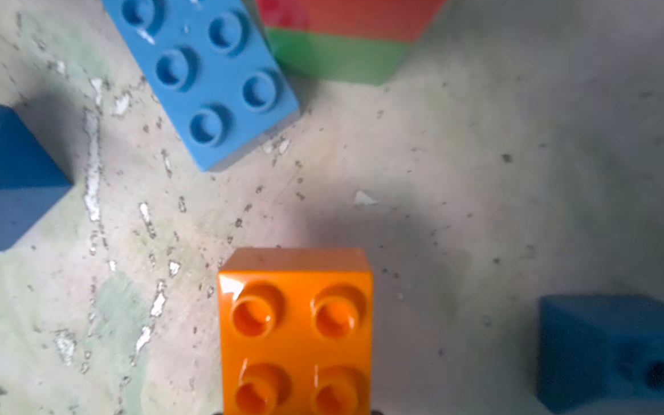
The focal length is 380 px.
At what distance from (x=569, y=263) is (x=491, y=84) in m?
0.057

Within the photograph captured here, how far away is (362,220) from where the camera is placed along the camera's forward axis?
12.4 cm

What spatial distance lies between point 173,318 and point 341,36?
9.5cm

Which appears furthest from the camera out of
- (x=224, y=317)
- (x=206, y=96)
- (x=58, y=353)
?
(x=58, y=353)

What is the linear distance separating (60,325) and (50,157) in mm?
52

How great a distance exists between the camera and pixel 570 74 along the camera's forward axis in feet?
0.410

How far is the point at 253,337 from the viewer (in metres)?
0.074

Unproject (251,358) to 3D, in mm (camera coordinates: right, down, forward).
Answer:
(-17, 29, 77)

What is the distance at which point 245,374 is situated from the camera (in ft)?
0.247

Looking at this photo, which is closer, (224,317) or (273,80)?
(224,317)

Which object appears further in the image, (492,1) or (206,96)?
(492,1)

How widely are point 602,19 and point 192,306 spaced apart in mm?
150

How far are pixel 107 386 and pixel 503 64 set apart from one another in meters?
0.159

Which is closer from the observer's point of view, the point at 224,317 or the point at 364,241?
the point at 224,317

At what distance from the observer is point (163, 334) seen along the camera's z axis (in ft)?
0.399

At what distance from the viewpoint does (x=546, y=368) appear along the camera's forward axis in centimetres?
12.6

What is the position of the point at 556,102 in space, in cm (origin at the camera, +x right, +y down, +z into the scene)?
(6.7, -2.9, 12.5)

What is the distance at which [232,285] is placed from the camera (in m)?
0.076

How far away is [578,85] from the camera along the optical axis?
0.125 metres

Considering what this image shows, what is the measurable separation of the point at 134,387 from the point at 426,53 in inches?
5.42

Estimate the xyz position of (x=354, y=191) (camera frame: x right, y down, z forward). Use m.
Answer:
(0.006, -0.005, 0.123)

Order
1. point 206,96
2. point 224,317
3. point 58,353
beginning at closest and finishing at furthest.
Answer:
1. point 224,317
2. point 206,96
3. point 58,353

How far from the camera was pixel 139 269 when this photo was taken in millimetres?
120
